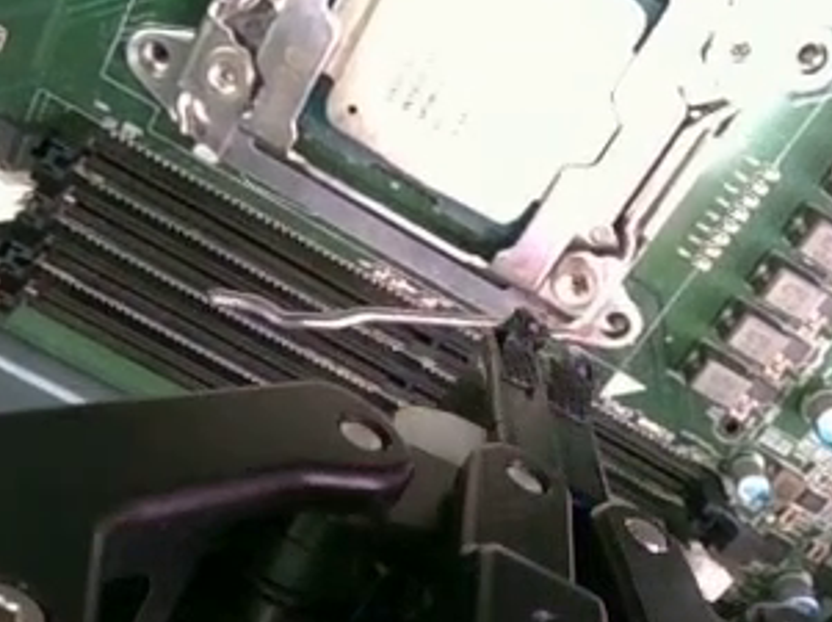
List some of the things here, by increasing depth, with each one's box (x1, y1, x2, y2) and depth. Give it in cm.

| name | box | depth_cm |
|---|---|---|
| black RAM slot | [61, 199, 453, 404] | 20.0 |
| black RAM slot | [83, 147, 475, 370] | 20.2 |
| black RAM slot | [28, 265, 254, 393] | 20.4 |
| black RAM slot | [44, 235, 318, 384] | 20.5 |
| black RAM slot | [594, 417, 699, 500] | 21.7 |

